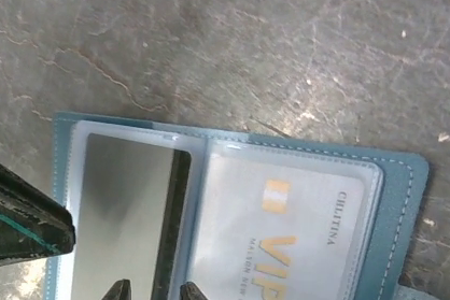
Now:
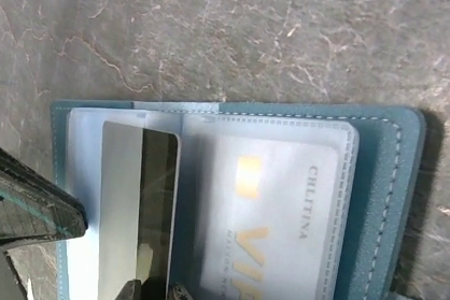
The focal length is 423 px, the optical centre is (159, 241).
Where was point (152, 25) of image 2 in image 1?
[168, 53]
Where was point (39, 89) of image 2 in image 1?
[15, 94]
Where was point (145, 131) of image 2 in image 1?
[175, 151]
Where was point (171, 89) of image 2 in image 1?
[189, 112]
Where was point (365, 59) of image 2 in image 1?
[372, 111]
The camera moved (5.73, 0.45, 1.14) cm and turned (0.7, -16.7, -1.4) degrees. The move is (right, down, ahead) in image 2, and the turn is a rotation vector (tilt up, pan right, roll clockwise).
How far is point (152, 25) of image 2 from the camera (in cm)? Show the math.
In image 1: (168, 53)
Lens distortion: small
Corrected for the turn = (168, 53) rotated by (-0.7, 16.7, 1.4) degrees = (300, 51)
Disparity in x = 300 − 152 = 148 px
Pixels from centre = 300 − 159 = 141 px
Depth = (focal length × move right − pixels from centre × move ahead) / disparity = (423 × 5.73 − 141 × 1.14) / 148 = (2423.79 − 160.74) / 148 = 2263.05 / 148 = 15.3 cm
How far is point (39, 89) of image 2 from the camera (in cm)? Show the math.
In image 1: (15, 94)
Lens distortion: small
Corrected for the turn = (15, 94) rotated by (-0.7, 16.7, 1.4) degrees = (147, 105)
Disparity in x = 147 − 39 = 108 px
Pixels from centre = 147 − 159 = -12 px
Depth = (focal length × move right − pixels from centre × move ahead) / disparity = (423 × 5.73 − (-12) × 1.14) / 108 = (2423.79 − (-13.68)) / 108 = 2437.47 / 108 = 22.6 cm
